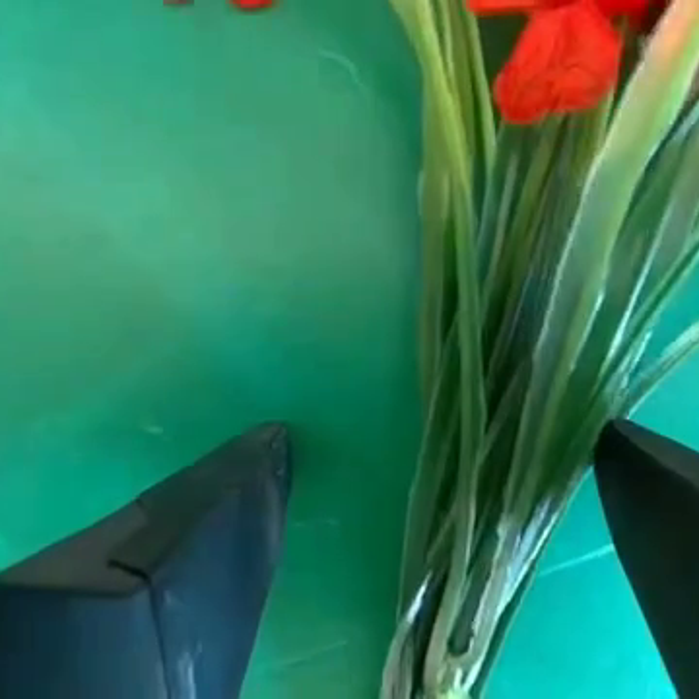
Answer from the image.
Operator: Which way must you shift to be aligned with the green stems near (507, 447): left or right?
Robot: Right
